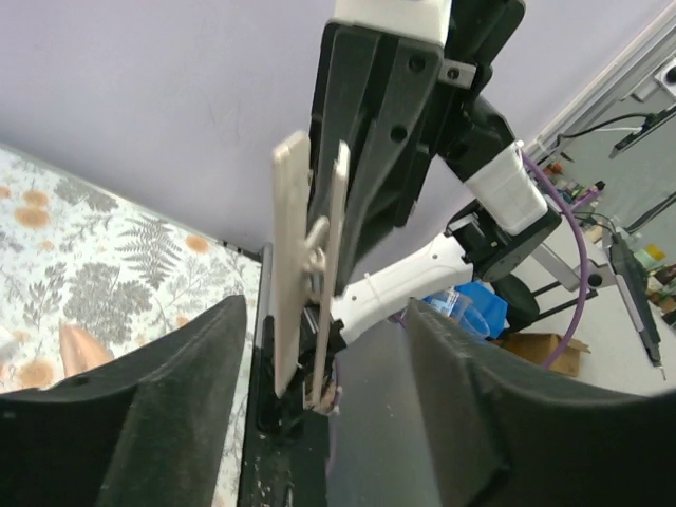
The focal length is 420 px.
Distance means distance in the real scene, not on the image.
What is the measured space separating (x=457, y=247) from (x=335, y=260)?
0.397 m

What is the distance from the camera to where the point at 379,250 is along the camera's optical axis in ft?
2.853

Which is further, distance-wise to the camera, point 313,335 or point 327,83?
point 313,335

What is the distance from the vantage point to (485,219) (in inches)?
20.74

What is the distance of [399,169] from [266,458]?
43.8cm

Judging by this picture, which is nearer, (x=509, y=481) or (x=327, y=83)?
(x=509, y=481)

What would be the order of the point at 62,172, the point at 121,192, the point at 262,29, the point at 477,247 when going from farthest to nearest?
the point at 121,192 → the point at 62,172 → the point at 262,29 → the point at 477,247

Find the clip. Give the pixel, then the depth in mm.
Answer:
[310, 254], 176 mm

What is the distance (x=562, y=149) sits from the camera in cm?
68.3

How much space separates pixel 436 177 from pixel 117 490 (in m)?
0.763

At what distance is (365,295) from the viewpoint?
1.751 feet

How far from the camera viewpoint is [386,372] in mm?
775

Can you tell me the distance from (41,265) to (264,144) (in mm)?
365

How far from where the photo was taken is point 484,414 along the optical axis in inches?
3.05

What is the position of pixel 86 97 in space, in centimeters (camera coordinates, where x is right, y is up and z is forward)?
(-36.8, 24.1, 61.8)

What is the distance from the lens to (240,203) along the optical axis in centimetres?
75.4

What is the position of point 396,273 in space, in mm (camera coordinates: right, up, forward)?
(87, -20, 537)

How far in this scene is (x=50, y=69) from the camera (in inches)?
23.25
